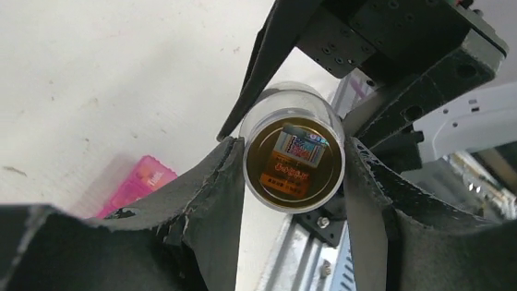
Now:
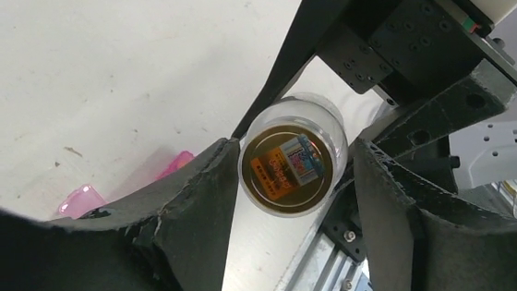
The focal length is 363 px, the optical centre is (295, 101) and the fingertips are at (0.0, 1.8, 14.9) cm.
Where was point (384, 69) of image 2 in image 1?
[366, 51]
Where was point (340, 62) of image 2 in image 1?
[318, 48]
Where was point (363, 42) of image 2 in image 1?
[344, 24]
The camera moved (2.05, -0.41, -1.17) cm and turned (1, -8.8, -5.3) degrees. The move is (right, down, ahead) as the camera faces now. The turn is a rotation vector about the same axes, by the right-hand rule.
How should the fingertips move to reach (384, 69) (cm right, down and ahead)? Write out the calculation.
Same point in image 1: (366, 51)
Lens distortion: small
With the camera's turn undone = (366, 51) rotated by (-1, 8.8, 5.3) degrees = (430, 65)
Parallax in x = 430 - 384 = 46 px
Pixels from centre = 430 - 295 = 135 px
Depth = (focal length * move right - pixels from centre * move ahead) / parallax = (363 * 2.05 - 135 * (-1.17)) / 46 = (744.15 - (-157.95)) / 46 = 902.1 / 46 = 19.6 cm
Right of the camera = (x - centre x) * depth / focal length = (384 - 295) * 19.6 / 363 = 4.8 cm
Down from the camera = (y - centre y) * depth / focal length = (69 - 101) * 19.6 / 363 = -1.7 cm
From the fingertips = (right, down, depth) - fingertips = (4.8, -1.7, 19.6) - (0.0, 1.8, 14.9) = (4.8, -3.5, 4.7) cm
Is that point where the fingertips would close? no
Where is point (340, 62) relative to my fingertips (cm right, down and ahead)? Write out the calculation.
Same point in image 1: (318, 48)
Lens distortion: small
With the camera's turn undone = (318, 48) rotated by (-1, 8.8, 5.3) degrees = (379, 58)
Parallax in x = 379 - 340 = 39 px
Pixels from centre = 379 - 295 = 84 px
Depth = (focal length * move right - pixels from centre * move ahead) / parallax = (363 * 2.05 - 84 * (-1.17)) / 39 = (744.15 - (-98.28)) / 39 = 842.43 / 39 = 21.6 cm
Right of the camera = (x - centre x) * depth / focal length = (340 - 295) * 21.6 / 363 = 2.7 cm
Down from the camera = (y - centre y) * depth / focal length = (62 - 101) * 21.6 / 363 = -2.3 cm
From the fingertips = (right, down, depth) - fingertips = (2.7, -2.3, 21.6) - (0.0, 1.8, 14.9) = (2.7, -4.1, 6.7) cm
Is that point where the fingertips would close? no
